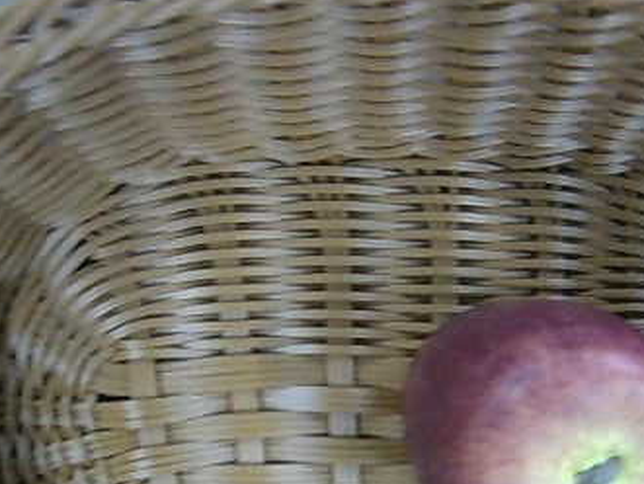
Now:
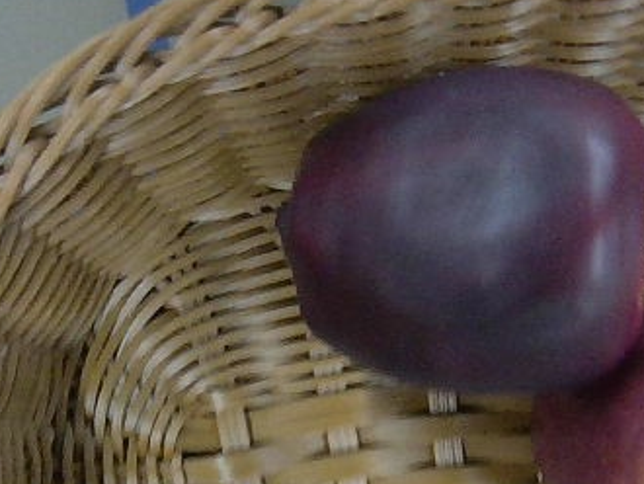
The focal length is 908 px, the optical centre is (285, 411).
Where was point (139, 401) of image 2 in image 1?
[60, 342]
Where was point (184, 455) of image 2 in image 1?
[97, 397]
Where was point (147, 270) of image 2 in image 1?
[78, 222]
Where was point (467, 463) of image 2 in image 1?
[359, 435]
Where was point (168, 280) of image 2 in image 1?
[96, 233]
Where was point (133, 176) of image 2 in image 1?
[58, 130]
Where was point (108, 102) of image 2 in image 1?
[25, 56]
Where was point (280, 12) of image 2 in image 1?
out of view
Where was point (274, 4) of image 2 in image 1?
out of view
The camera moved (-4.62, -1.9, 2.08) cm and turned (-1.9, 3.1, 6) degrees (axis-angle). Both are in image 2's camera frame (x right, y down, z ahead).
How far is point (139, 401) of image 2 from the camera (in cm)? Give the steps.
Same point in image 1: (60, 342)
Lens distortion: small
With the camera's turn undone = (60, 342) rotated by (1.9, -3.1, -6) degrees = (-1, 337)
Disparity in x = -1 − 139 = -140 px
Pixels from centre = -1 − 285 = -286 px
Depth = (focal length × move right − pixels from centre × move ahead) ÷ disparity = (908 × (-4.62) − (-286) × 2.08) ÷ (-140) = (-4194.96 − (-594.88)) ÷ (-140) = -3600.08 ÷ (-140) = 25.7 cm
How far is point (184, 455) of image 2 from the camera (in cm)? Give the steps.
Same point in image 1: (97, 397)
Lens distortion: small
With the camera's turn undone = (97, 397) rotated by (1.9, -3.1, -6) degrees = (43, 389)
Disparity in x = 43 − 184 = -141 px
Pixels from centre = 43 − 285 = -242 px
Depth = (focal length × move right − pixels from centre × move ahead) ÷ disparity = (908 × (-4.62) − (-242) × 2.08) ÷ (-141) = (-4194.96 − (-503.36)) ÷ (-141) = -3691.6 ÷ (-141) = 26.2 cm
